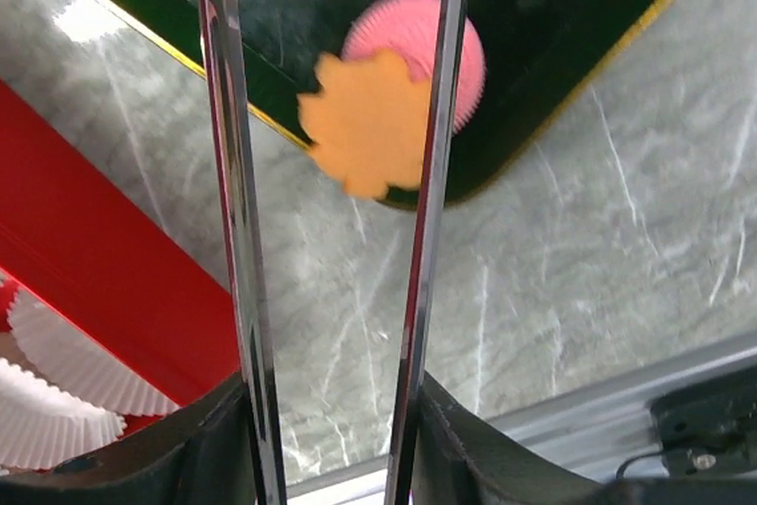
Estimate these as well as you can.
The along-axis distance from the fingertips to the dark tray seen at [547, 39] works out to 8.9 cm.
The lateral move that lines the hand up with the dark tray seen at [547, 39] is 6.4 cm to the right.
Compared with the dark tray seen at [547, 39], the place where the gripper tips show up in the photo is lower.
